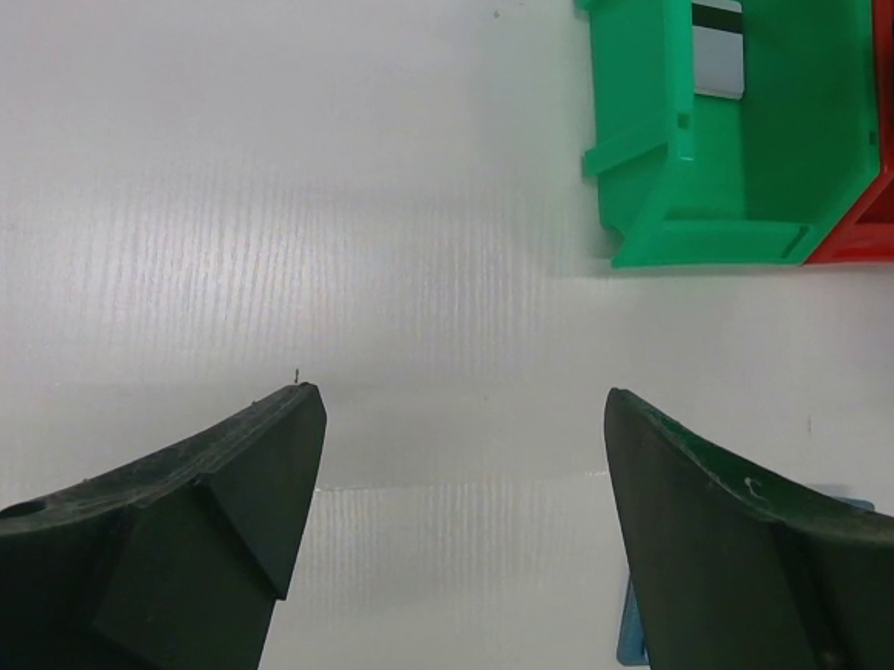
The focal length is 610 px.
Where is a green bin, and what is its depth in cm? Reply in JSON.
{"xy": [711, 180], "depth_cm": 34.2}
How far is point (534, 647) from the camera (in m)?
0.30
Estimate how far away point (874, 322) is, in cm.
39.3
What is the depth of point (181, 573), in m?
0.08
